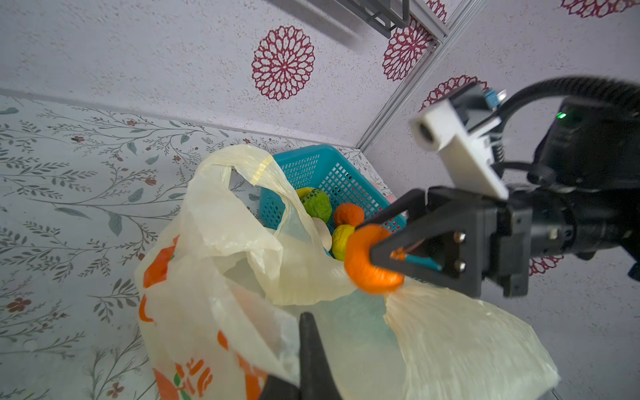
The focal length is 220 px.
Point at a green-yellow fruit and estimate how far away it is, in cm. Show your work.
Position in the image: (316, 203)
Edges: (307, 194), (330, 217)
Size in pixels = sqrt((330 - 307)**2 + (217 - 194)**2) = 33 px
Actual size ~ 6.5 cm
Distance from the camera = focal length * actual size / size in pixels = 220 * 6.5 / 33 = 43.3 cm
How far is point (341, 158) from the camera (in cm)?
52.8
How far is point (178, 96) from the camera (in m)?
0.505
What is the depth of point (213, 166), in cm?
19.0
